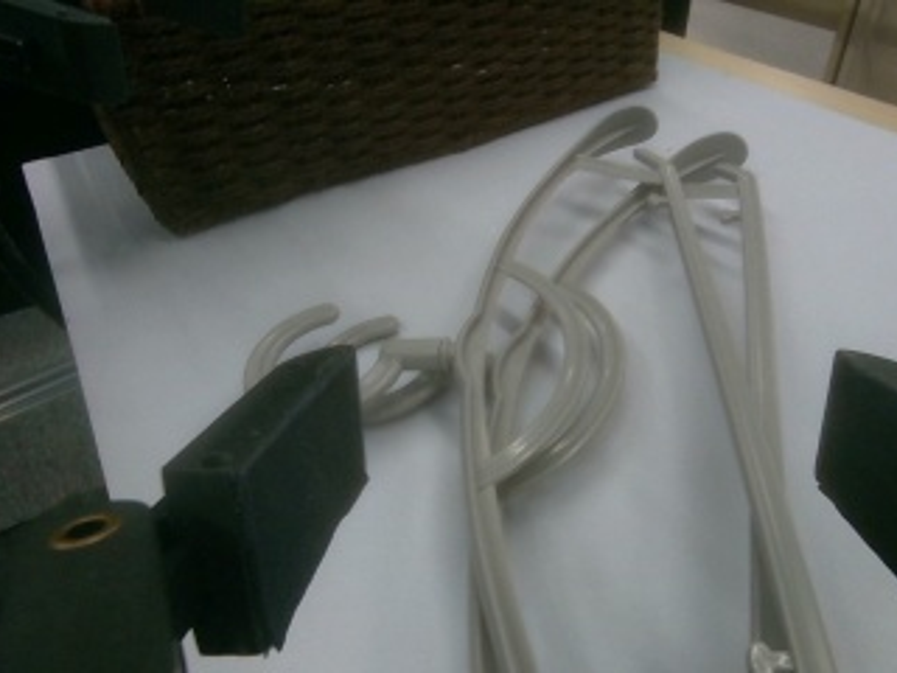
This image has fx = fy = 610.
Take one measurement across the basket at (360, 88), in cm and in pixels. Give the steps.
Physical size ≈ 37.1 cm
Edge pixels: (104, 130), (655, 62)
Size in pixels = √((655 − 104)² + (130 − 62)²) = 555 px
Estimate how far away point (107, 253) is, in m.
0.333
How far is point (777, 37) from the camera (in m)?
1.805
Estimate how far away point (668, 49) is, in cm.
55.8
